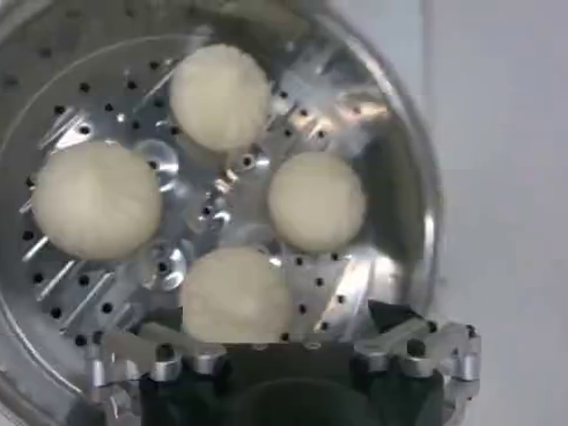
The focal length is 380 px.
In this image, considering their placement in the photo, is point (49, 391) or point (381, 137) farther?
point (381, 137)

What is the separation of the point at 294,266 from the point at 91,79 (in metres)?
0.203

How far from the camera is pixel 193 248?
0.265m

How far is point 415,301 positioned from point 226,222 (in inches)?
5.51

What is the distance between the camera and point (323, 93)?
308 mm

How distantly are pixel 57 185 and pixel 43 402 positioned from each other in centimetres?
11.2

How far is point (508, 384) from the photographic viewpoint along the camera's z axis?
0.496m

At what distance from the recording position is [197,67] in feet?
0.820

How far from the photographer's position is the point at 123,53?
27.4cm

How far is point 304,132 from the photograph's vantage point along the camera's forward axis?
31.4 centimetres

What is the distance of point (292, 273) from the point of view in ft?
0.950

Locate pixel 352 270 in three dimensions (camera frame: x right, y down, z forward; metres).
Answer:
(0.053, 0.045, 0.302)

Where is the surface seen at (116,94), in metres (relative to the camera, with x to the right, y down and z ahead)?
(-0.123, -0.087, 0.269)

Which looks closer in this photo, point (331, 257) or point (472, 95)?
point (331, 257)

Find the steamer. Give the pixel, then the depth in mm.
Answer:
[2, 139], 227 mm

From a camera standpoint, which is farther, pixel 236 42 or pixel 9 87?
pixel 236 42

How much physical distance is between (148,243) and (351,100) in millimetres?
185

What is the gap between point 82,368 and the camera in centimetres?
22.2
